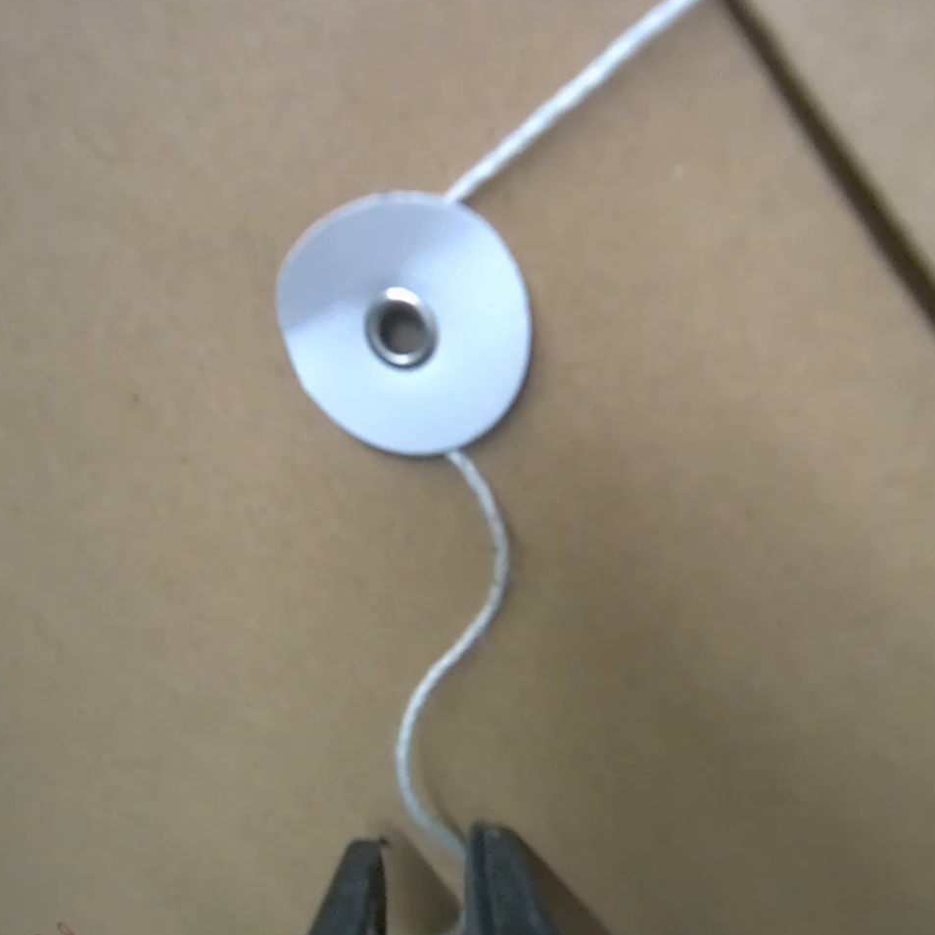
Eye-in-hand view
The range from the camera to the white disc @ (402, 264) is 6.6 centimetres.
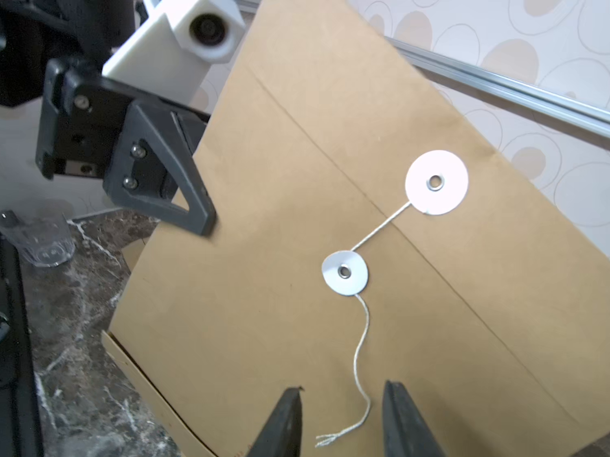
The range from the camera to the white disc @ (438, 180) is 12.2 centimetres.
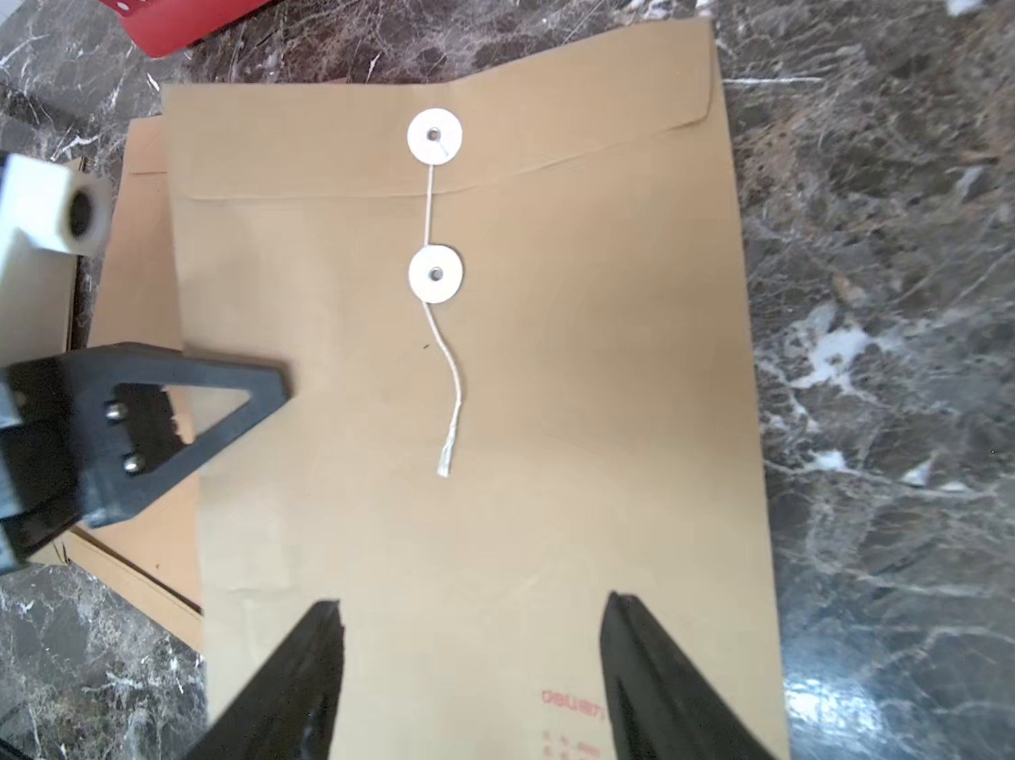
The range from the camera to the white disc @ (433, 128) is 22.2 centimetres.
